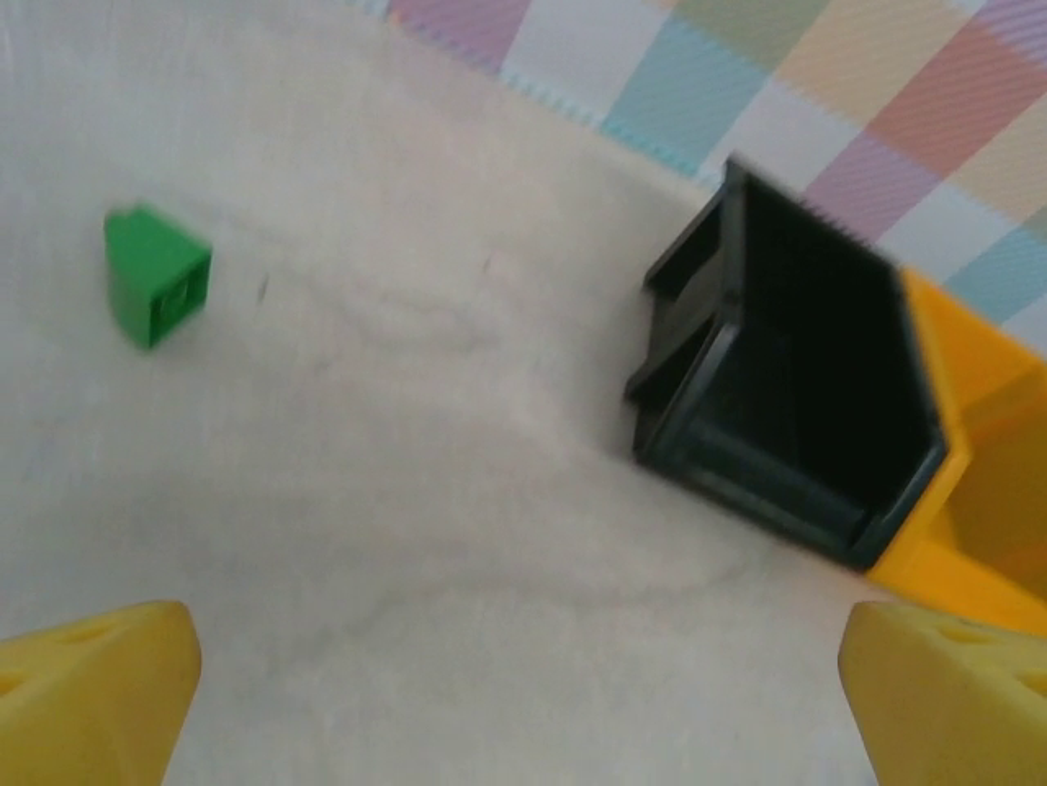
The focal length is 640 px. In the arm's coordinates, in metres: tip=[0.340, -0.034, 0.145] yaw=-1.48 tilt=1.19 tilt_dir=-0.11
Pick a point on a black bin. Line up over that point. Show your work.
Black bin: at (786, 408)
Spot straight below the gripper: (321, 774)
Gap right in the image ≈ 0.228 m
Gap up in the image ≈ 0.195 m
Image right, in the arm's axes = (cos(yaw), sin(yaw)) = (cos(-1.48), sin(-1.48)) = (0.091, -0.996)
Image up, in the arm's axes = (-sin(yaw), cos(yaw)) = (0.996, 0.091)
Move = gap right * image right + gap up * image up = 0.228 * (0.091, -0.996) + 0.195 * (0.996, 0.091) = (0.215, -0.209) m
Goal = tip + move = (0.340, -0.034) + (0.215, -0.209) = (0.555, -0.243) m
Length of the move = sqrt(0.215^2 + (-0.209)^2) = 0.300 m
Lined up before moving (within 0.02 m)? 0.300 >= 0.02, so no
